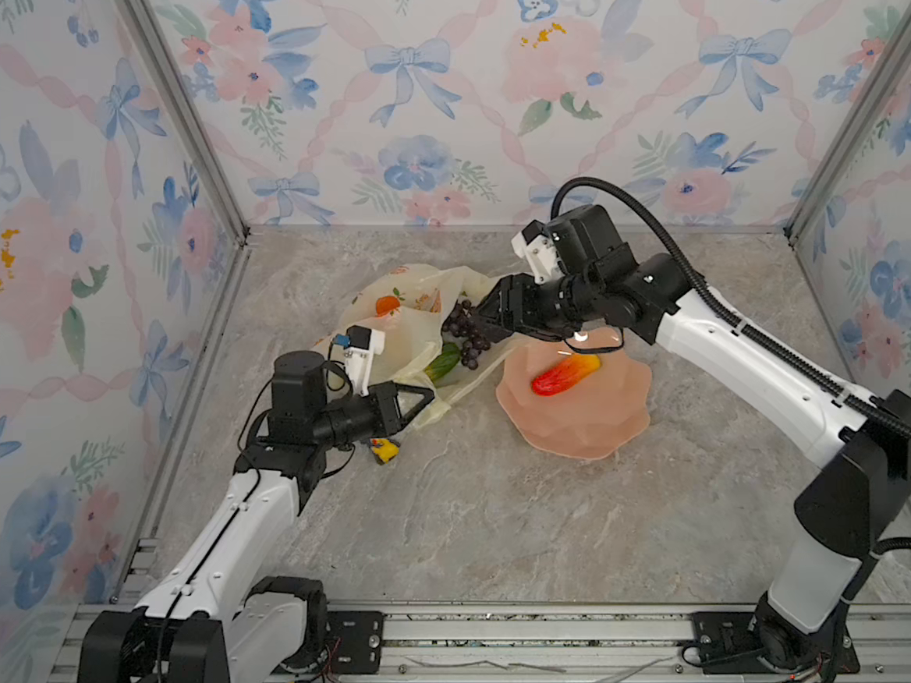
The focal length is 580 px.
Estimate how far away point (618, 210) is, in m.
1.265
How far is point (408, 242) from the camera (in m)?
1.232
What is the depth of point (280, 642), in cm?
59.8
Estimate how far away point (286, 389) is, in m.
0.643
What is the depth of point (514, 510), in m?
0.873
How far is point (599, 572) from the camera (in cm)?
81.7
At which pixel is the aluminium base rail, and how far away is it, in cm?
(376, 665), 73.8 cm
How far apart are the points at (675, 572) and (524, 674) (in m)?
0.248
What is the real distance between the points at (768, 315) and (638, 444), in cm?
39.8
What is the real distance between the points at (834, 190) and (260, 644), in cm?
122.1
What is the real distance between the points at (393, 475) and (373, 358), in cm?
24.4
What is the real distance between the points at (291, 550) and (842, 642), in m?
0.753
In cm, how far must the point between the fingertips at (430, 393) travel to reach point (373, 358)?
10.4
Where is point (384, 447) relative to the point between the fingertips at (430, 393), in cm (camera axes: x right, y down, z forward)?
-8.1, 10.1, 9.2
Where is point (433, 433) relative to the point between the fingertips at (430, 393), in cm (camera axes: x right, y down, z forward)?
-0.9, 8.9, 13.3
